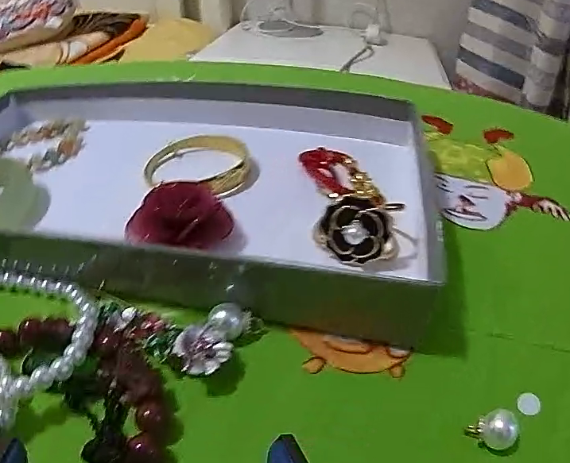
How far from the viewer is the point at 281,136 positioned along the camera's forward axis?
1.018 feet

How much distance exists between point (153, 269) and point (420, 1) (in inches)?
48.47

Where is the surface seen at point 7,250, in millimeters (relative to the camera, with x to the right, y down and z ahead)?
(-118, 5, 187)

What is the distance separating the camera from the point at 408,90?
408 mm

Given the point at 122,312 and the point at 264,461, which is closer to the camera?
the point at 264,461

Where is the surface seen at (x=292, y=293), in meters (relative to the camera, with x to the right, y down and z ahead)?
(0.003, 0.022, 0.174)

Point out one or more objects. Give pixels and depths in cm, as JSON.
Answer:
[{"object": "grey tray", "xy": [304, 291], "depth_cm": 17.2}]

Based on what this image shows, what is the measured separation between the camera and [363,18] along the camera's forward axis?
1216 mm

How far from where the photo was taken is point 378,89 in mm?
403

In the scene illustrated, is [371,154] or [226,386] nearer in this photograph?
[226,386]

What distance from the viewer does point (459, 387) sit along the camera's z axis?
16.8 centimetres

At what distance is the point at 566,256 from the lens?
238 millimetres

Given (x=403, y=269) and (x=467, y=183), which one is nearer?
(x=403, y=269)

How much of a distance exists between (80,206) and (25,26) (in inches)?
36.47

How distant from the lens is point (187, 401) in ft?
0.514

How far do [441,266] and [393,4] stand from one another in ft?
3.940

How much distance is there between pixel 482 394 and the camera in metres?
0.166

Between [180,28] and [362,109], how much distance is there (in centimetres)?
101.5
